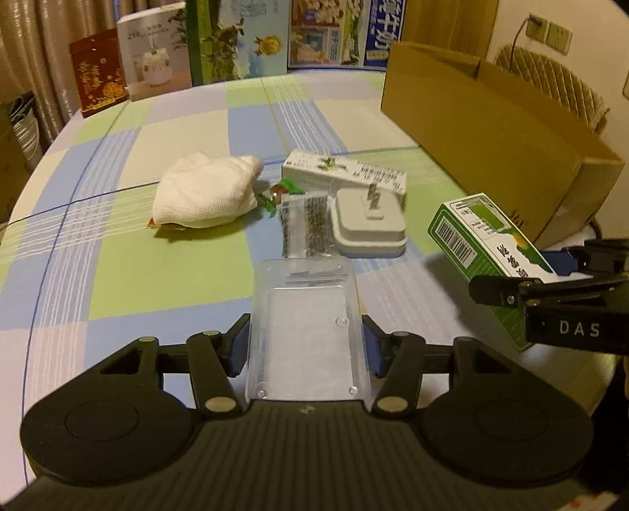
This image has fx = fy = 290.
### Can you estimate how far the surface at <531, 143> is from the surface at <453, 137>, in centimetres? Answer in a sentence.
The distance separating the surface at <453, 137> and the surface at <531, 143> is roughly 11.8 centimetres.

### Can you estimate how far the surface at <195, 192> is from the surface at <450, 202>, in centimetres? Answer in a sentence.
The distance separating the surface at <450, 202> and the surface at <195, 192> is roughly 19.8 centimetres.

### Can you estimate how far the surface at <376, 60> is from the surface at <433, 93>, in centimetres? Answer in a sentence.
The distance separating the surface at <433, 93> and the surface at <376, 60> is roughly 38.1 centimetres.

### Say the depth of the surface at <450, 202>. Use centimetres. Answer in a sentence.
In this image, the depth of the surface at <450, 202> is roughly 18.8 centimetres.

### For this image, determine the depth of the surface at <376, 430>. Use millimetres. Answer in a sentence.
Along the camera's viewing axis, the surface at <376, 430> is 52 millimetres out.

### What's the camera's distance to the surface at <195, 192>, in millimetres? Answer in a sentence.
From where the picture was taken, the surface at <195, 192> is about 229 millimetres away.

